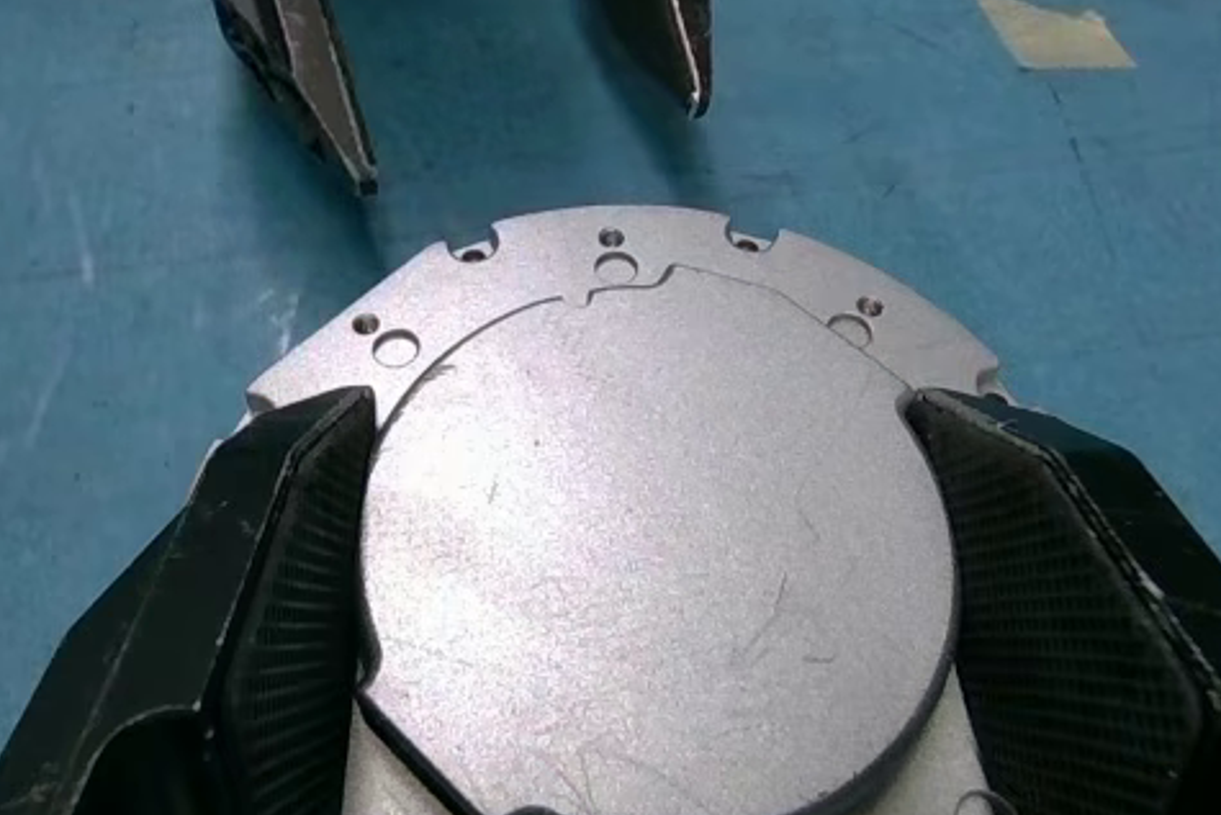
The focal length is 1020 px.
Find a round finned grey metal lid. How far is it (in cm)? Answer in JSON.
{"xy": [661, 577], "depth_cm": 8.6}
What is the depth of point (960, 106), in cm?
18.8
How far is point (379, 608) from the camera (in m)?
0.084
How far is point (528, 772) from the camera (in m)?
0.076
